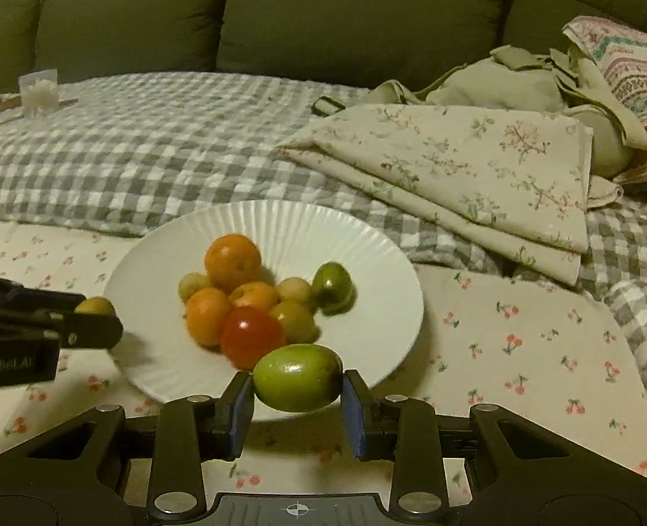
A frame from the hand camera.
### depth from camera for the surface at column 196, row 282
In camera coordinates, the surface at column 196, row 282 has a depth of 10.8 inches.

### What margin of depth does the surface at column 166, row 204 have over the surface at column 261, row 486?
Compared with the surface at column 261, row 486, the surface at column 166, row 204 is farther from the lens by 6.8 inches.

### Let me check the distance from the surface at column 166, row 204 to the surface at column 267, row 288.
Taking depth into account, the surface at column 166, row 204 and the surface at column 267, row 288 are 6.2 inches apart.

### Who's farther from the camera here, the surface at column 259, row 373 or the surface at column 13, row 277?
Of the surface at column 259, row 373 and the surface at column 13, row 277, the more distant from the viewpoint is the surface at column 13, row 277.

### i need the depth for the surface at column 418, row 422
The surface at column 418, row 422 appears at a camera distance of 3.4 inches.

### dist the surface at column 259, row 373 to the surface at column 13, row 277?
The estimated distance from the surface at column 13, row 277 to the surface at column 259, row 373 is 12.9 inches.

